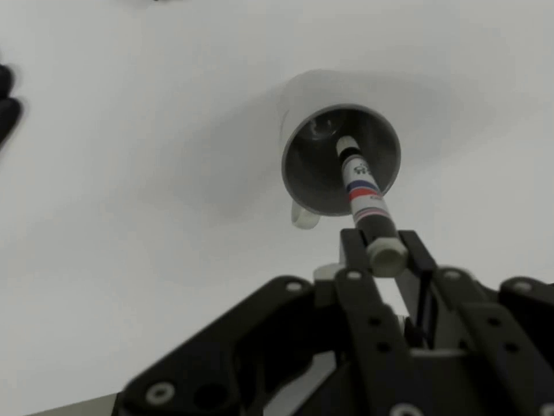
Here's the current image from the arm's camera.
Input: Which of these two is further from the camera: point column 291, row 269, point column 225, row 41?
Output: point column 291, row 269
Input: Which of these two is further from the camera: point column 59, row 245, point column 151, row 113?
Output: point column 59, row 245
Input: Which of these two is further from the camera: point column 487, row 218, point column 463, row 293?
Output: point column 487, row 218
Input: Give me the direct distance from point column 463, row 293 to point column 487, row 218. [cm] Just the number.
Output: 41.6
Input: what depth is point column 254, row 316 at
[cm] Just the number.
Output: 10.7
Input: How far is point column 225, row 41 from point column 151, row 113? [cm] Just the number.
Output: 9.5
